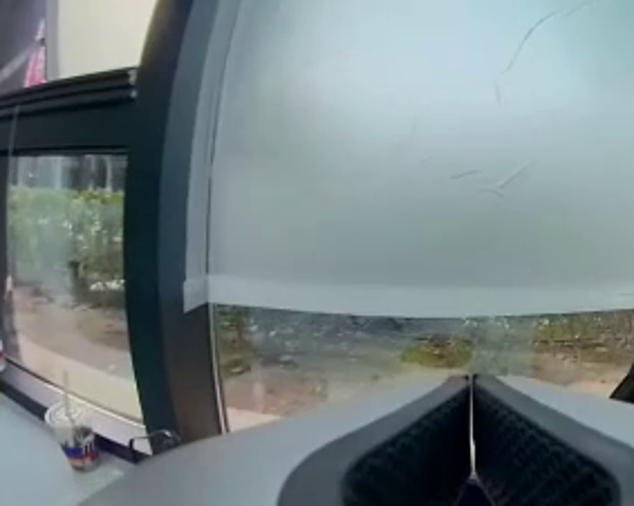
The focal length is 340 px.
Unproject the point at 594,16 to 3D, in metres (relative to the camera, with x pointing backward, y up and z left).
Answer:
(-0.348, 0.406, -0.428)

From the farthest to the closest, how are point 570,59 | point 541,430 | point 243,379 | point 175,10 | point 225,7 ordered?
point 243,379, point 225,7, point 175,10, point 570,59, point 541,430

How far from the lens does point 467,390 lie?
0.305 ft

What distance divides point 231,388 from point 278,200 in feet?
1.172

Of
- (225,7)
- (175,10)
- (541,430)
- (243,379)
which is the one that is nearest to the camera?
(541,430)

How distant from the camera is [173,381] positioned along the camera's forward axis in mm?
548

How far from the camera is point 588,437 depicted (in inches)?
1.98

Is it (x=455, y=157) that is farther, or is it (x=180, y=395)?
(x=180, y=395)

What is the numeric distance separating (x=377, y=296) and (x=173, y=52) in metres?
0.476

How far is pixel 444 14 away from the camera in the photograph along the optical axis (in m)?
0.440

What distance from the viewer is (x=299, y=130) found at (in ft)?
1.771

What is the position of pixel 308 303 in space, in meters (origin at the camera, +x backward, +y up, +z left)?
(-0.565, -0.080, 0.016)

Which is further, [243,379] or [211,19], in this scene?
[243,379]

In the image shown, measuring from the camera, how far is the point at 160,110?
0.489 meters

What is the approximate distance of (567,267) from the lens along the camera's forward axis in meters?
0.421

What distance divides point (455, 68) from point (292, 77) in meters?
0.267

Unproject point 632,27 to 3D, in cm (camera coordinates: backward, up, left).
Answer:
(-32.4, 39.5, -50.3)

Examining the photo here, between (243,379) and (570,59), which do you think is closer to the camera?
(570,59)

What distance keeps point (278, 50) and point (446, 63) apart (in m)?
0.284

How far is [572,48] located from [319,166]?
463 mm

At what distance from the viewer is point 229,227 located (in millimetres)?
598

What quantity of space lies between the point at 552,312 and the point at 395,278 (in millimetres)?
258

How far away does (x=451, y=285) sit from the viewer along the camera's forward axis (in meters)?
0.486
